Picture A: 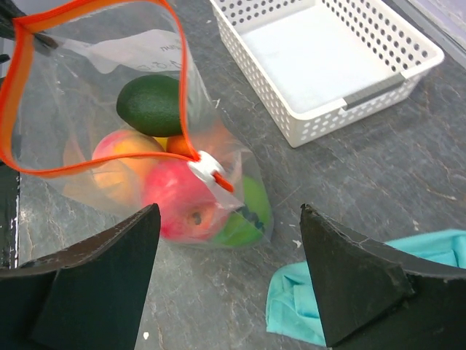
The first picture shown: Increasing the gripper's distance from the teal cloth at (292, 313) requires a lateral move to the left.
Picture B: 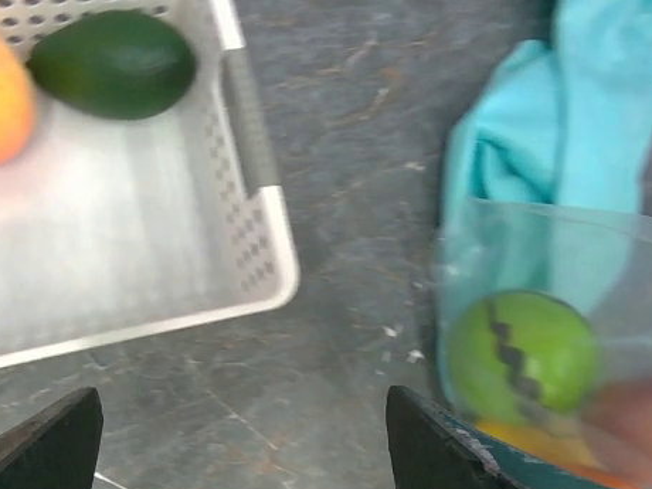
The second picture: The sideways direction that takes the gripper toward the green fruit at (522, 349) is right.
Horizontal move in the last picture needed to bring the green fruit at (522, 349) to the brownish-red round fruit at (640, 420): right.
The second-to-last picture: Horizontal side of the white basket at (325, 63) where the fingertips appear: left
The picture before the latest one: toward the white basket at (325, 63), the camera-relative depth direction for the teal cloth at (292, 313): farther
